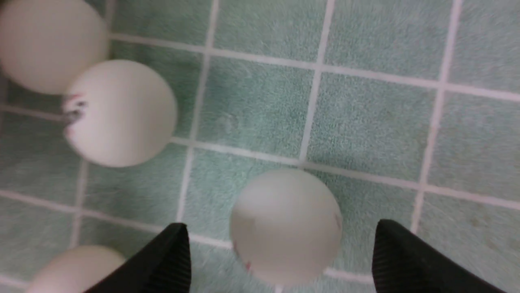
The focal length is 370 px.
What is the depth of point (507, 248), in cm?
14.1
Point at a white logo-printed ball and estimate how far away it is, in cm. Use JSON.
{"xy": [120, 104], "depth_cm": 12.7}
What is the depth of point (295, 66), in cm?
15.4
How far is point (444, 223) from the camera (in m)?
0.14
